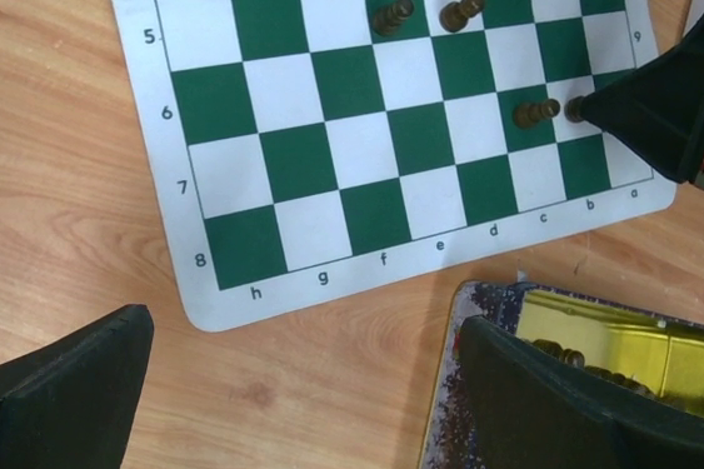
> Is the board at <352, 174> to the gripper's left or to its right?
Right
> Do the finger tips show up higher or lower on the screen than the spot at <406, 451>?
Higher
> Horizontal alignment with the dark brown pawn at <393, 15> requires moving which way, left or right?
Right
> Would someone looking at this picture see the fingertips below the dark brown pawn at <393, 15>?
Yes
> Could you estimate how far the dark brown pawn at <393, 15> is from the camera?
10.9 inches
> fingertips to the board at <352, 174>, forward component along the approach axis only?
5.6 inches
